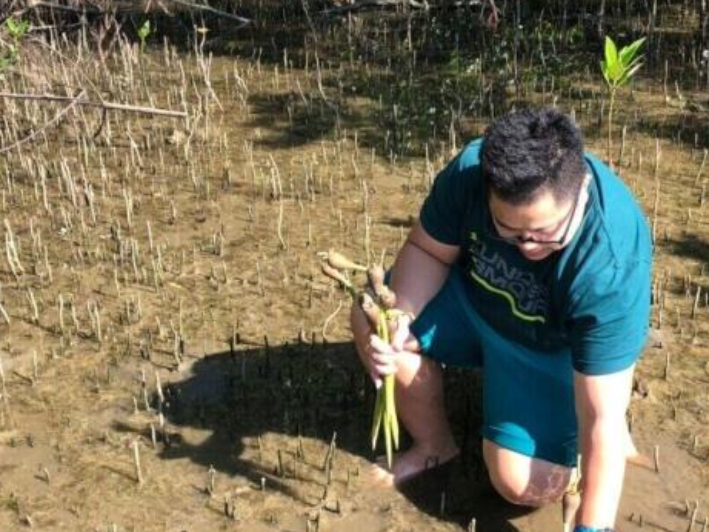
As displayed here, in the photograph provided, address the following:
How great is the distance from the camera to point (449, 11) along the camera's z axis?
732 centimetres

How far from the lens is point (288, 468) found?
9.89 ft

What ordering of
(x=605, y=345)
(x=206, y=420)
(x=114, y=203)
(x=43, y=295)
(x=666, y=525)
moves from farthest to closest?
(x=114, y=203) → (x=43, y=295) → (x=206, y=420) → (x=666, y=525) → (x=605, y=345)

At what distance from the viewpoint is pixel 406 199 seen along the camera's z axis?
4.63 m

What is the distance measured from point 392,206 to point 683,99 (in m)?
2.08

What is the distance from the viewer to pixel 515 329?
263 cm

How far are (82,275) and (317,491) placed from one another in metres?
1.62

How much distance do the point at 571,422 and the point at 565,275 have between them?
47 centimetres

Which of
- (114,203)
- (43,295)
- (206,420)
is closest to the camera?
(206,420)

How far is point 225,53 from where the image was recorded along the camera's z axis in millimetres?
7025

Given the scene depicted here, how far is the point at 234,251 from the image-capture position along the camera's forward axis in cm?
424

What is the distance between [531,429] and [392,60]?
14.1ft

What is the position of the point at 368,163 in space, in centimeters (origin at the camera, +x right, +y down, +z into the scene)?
(7, -50, 502)

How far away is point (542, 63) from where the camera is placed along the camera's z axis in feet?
20.4

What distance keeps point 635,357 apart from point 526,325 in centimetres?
30

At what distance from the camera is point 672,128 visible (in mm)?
5263

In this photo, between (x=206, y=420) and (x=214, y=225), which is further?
(x=214, y=225)

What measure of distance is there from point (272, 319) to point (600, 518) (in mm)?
1623

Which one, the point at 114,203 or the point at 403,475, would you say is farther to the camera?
the point at 114,203

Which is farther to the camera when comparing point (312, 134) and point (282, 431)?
point (312, 134)

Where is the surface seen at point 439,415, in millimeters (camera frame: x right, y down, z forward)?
(243, 431, 2966)

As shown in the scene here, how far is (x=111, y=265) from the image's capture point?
4163 millimetres

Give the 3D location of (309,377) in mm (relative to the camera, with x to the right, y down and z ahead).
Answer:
(-145, 364, 3392)
